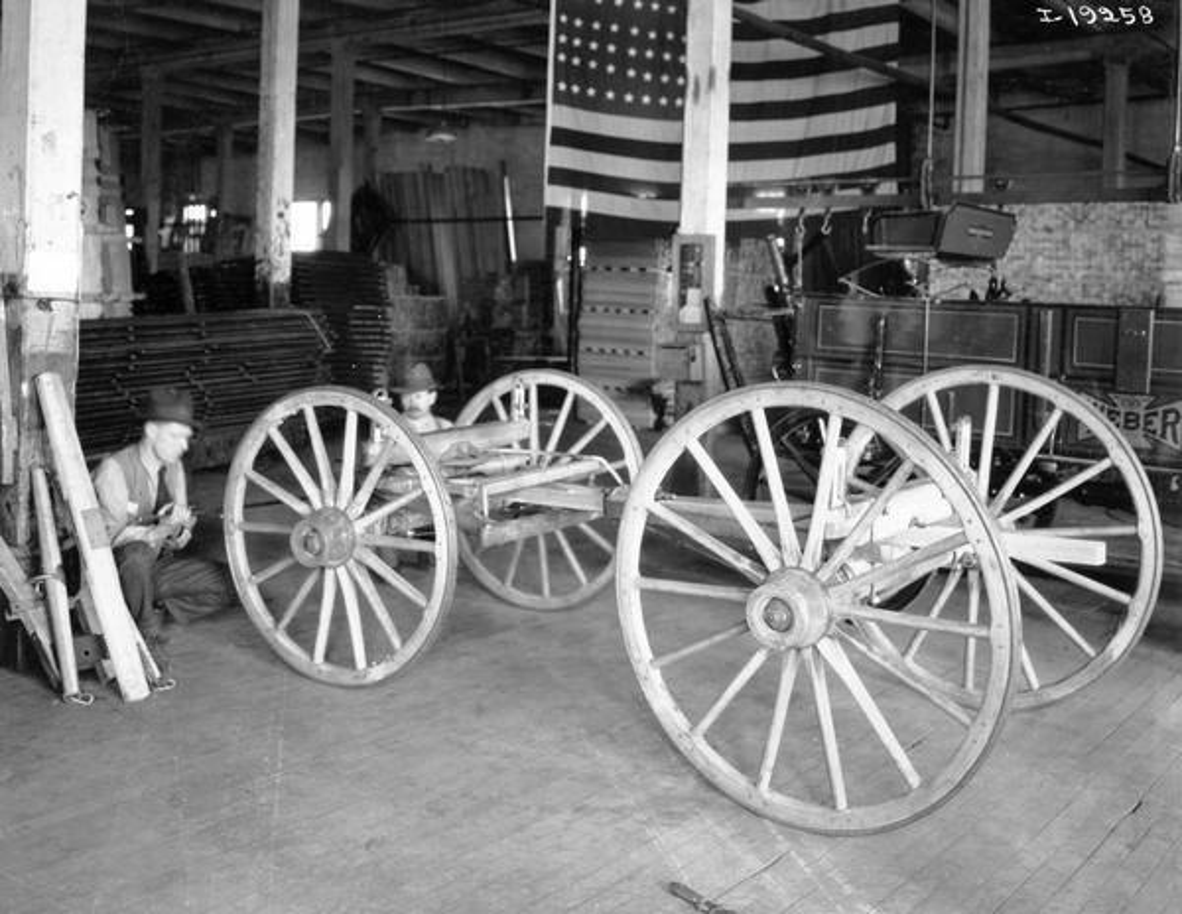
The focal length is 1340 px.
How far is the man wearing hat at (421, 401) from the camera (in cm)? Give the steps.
Edges: (406, 363), (431, 432)
Real size ≈ 36.5 cm
Size in pixels = √((431 − 406)² + (432 − 363)²) = 73 px
Distance = focal length × real size ÷ size in pixels = 1340 × 36.5 ÷ 73 = 670.0 cm
